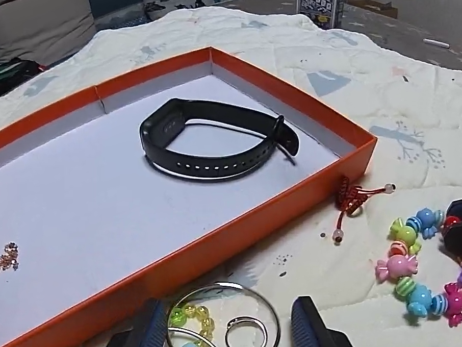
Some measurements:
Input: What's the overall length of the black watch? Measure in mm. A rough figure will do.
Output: 101 mm
